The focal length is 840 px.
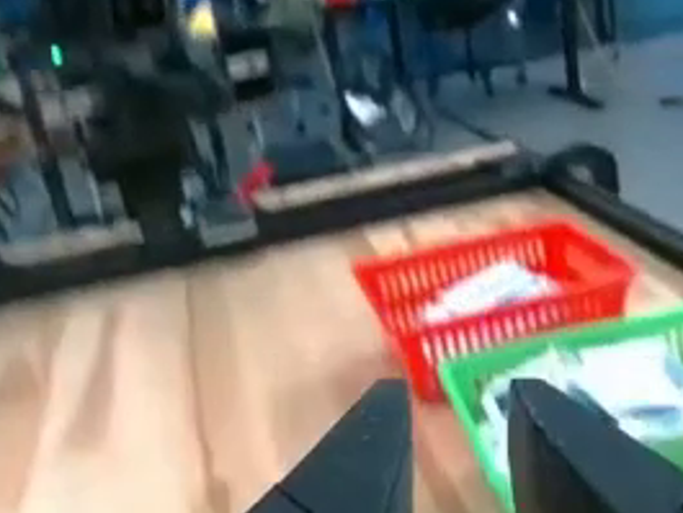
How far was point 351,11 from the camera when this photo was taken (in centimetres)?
396.4

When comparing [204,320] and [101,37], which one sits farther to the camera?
[204,320]

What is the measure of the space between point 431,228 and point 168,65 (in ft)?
0.940

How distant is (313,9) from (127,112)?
3.423 m

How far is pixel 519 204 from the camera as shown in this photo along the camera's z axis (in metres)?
0.776

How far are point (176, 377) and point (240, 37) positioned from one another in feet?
0.834

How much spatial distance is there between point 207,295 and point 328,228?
0.149 metres

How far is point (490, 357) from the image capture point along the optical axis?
409 mm

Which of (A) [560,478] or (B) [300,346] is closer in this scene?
(A) [560,478]

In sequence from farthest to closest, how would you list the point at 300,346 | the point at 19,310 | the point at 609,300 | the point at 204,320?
the point at 19,310, the point at 204,320, the point at 300,346, the point at 609,300

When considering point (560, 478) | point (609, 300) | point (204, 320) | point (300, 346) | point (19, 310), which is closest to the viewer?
point (560, 478)

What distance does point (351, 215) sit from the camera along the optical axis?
801mm

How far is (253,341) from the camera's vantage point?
1.982ft

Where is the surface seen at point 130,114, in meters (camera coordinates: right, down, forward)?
(-0.140, -0.094, 0.576)

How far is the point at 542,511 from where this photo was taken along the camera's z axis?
0.287 ft

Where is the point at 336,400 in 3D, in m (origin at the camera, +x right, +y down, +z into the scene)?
(-0.002, 0.087, 0.505)

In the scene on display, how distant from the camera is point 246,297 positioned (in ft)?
2.232

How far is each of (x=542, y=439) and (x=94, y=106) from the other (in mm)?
535

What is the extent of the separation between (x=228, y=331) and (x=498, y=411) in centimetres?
28.8

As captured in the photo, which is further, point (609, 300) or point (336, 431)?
point (609, 300)

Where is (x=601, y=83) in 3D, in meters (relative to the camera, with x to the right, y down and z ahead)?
(1.482, -0.977, 4.694)

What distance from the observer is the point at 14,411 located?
1.857 ft

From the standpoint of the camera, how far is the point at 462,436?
445mm
